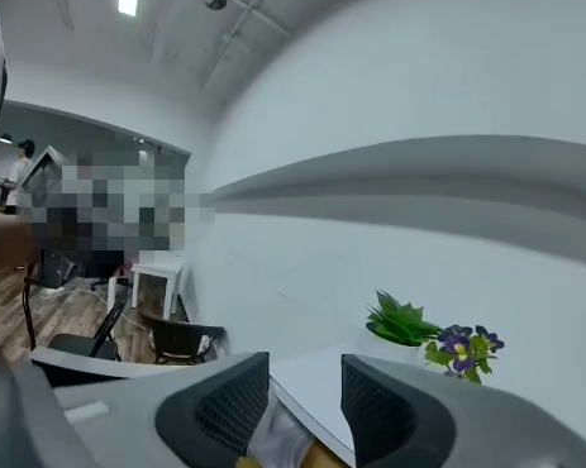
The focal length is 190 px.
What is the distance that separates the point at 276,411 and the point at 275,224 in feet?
2.53

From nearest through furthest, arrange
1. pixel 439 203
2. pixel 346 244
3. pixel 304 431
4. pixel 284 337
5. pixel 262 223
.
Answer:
pixel 304 431 < pixel 439 203 < pixel 346 244 < pixel 284 337 < pixel 262 223

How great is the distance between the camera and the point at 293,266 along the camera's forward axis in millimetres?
769

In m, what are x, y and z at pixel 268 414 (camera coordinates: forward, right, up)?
(0.268, -0.053, -0.338)

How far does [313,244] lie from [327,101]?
0.51 m

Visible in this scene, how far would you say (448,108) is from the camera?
0.28 m

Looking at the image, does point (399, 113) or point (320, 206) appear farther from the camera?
point (320, 206)

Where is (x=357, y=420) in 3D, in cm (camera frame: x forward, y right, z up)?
(7.2, 3.5, -10.2)

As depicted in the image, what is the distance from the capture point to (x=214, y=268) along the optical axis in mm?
1510

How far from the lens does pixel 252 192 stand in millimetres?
1243

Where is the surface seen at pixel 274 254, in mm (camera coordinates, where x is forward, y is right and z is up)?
(893, -90, -97)

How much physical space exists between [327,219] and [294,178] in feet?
0.82

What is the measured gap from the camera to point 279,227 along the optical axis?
913 millimetres

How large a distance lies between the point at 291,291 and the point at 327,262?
0.686ft

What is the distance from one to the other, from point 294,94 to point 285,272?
2.675ft

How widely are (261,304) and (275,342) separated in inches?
8.05

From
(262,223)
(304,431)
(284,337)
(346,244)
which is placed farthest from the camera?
(262,223)

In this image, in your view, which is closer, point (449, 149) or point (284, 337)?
point (449, 149)

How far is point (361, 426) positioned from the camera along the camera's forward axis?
0.07 m

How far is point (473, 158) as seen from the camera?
296 millimetres

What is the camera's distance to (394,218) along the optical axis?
491 mm

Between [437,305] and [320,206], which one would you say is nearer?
[437,305]

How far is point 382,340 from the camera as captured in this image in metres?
0.27
